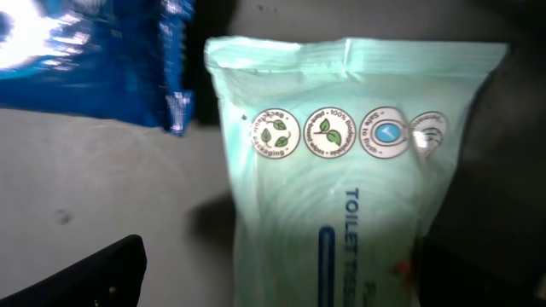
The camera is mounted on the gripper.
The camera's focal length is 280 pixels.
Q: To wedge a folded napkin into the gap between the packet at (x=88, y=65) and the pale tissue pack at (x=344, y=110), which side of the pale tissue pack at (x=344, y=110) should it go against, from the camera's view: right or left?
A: left
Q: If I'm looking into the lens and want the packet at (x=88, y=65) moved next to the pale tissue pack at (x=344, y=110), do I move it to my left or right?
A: left
